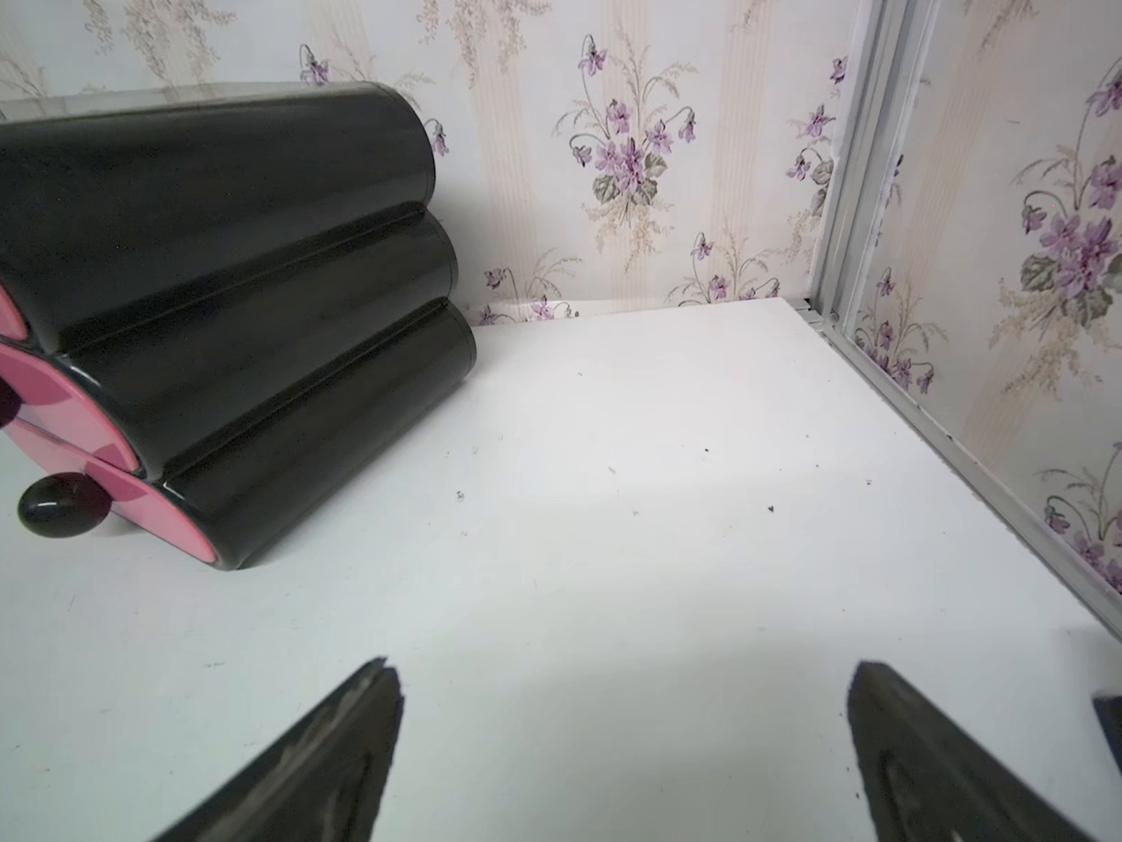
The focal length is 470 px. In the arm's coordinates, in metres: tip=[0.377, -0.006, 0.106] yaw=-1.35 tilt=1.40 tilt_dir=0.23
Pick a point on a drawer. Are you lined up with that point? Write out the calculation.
Drawer: pixel (231, 256)
Spot straight below the gripper: below the image
Offset right in the image ≈ -0.164 m
Offset up in the image ≈ 0.152 m
Image right, in the arm's axes = (cos(yaw), sin(yaw)) = (cos(-1.35), sin(-1.35)) = (0.219, -0.976)
Image up, in the arm's axes = (-sin(yaw), cos(yaw)) = (0.976, 0.219)
Move = offset right × image right + offset up × image up = -0.164 × (0.219, -0.976) + 0.152 × (0.976, 0.219) = (0.112, 0.193) m
Goal = tip + move = (0.377, -0.006) + (0.112, 0.193) = (0.489, 0.187) m
Length of the move = √(0.112² + 0.193²) = 0.223 m
Lined up (within 0.02 m)? 0.223 ≥ 0.02, so no
